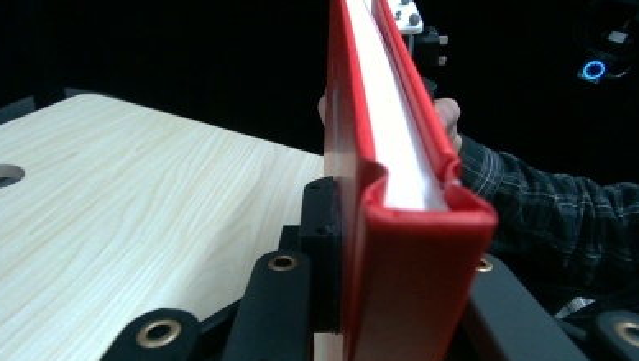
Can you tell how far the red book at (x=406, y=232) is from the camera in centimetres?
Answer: ~4.4 cm
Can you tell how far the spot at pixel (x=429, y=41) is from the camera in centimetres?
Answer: ~23.9 cm
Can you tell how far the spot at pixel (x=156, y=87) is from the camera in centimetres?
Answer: ~142.3 cm
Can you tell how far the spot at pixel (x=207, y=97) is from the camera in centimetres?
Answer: ~137.0 cm
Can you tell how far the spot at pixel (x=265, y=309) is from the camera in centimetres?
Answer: ~6.2 cm
